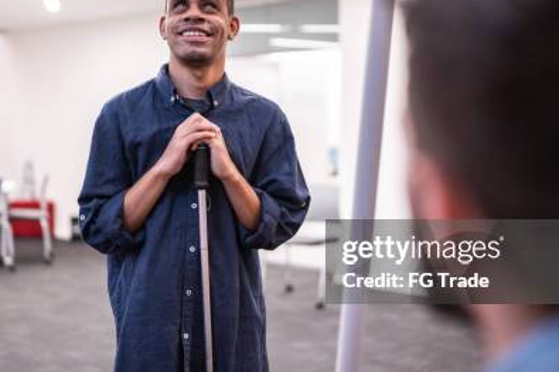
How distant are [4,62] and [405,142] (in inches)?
434

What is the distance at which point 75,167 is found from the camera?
9.67m

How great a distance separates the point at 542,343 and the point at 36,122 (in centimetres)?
1045

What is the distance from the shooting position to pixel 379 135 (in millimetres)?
2706

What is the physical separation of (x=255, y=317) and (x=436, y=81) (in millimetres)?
1074

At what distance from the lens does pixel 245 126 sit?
4.70 feet

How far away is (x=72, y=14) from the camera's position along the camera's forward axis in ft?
29.3

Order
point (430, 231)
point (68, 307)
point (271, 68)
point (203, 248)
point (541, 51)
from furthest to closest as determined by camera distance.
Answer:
point (271, 68)
point (68, 307)
point (203, 248)
point (430, 231)
point (541, 51)

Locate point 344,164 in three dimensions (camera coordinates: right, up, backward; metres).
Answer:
(0.65, 0.22, -7.01)

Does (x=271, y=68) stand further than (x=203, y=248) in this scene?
Yes

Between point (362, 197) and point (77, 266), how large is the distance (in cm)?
528

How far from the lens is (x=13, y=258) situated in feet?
24.6

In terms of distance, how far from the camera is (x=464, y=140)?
40 cm

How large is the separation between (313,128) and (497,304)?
7251 millimetres

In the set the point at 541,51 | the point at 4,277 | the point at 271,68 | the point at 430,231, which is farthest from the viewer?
the point at 271,68

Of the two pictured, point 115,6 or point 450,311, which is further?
point 115,6

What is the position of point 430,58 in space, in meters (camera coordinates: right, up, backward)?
(0.09, 0.08, -0.42)

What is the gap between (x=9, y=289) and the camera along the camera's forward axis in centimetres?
604

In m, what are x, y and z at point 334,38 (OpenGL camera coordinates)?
(0.56, 1.51, -7.07)

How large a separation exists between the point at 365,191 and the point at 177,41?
151cm

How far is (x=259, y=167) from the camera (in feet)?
4.83

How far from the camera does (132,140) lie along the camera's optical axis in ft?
4.42

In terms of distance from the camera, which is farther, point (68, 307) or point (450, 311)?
point (68, 307)
